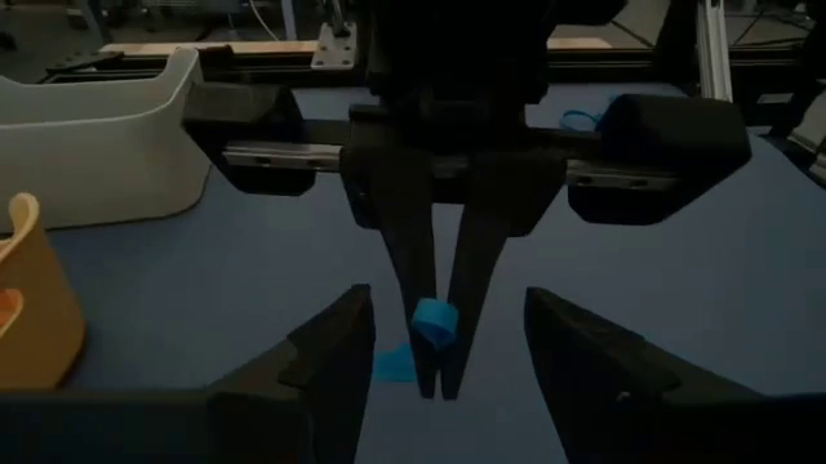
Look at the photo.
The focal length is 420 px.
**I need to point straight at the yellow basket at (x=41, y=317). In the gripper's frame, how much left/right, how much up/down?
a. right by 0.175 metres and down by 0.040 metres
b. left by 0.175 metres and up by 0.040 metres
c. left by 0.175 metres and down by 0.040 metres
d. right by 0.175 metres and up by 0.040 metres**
c.

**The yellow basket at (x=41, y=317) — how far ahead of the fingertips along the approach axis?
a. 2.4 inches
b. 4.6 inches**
a.

